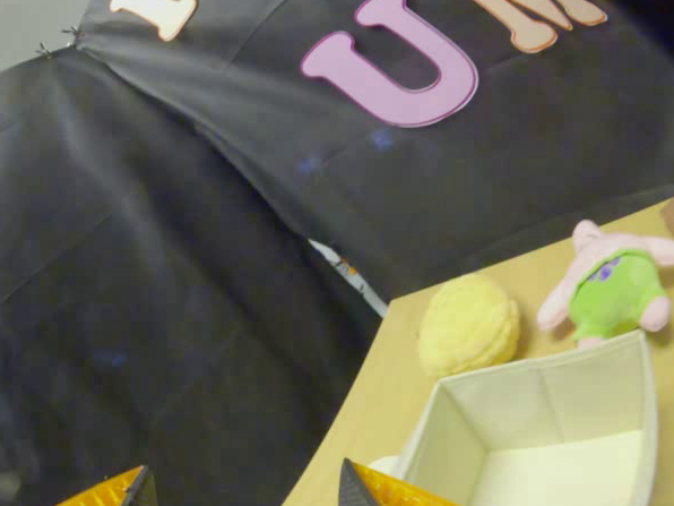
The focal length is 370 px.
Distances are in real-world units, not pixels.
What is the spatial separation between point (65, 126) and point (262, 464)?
1019mm

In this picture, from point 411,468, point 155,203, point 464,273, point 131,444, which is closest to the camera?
point 411,468

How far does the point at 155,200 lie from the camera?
75.0cm

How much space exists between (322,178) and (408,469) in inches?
29.88

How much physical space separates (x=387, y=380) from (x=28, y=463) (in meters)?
0.684

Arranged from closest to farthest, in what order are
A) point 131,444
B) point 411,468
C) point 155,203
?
point 411,468
point 131,444
point 155,203

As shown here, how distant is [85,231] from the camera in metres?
0.621

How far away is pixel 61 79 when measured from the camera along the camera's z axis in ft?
2.396

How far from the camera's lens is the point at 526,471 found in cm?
28.6

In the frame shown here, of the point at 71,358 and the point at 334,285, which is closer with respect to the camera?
the point at 71,358

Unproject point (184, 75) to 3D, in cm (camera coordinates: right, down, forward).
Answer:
(-34.5, -55.6, 81.2)

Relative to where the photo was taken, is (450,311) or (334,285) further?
(334,285)

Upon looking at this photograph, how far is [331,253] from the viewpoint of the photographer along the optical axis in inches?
39.39

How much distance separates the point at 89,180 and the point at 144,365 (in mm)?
479

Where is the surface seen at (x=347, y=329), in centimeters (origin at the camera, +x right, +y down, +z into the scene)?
(3.0, 22.0, 92.2)

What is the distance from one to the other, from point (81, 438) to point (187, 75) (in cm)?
98.1

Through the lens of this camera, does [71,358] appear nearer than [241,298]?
Yes

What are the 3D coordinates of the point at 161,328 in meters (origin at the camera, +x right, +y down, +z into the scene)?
(-0.333, 0.159, 0.634)

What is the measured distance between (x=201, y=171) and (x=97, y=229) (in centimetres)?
31.4

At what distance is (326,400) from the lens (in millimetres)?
795

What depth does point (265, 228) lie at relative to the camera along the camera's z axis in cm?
89.9

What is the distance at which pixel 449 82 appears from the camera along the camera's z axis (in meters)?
0.635

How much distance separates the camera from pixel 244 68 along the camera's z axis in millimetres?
761
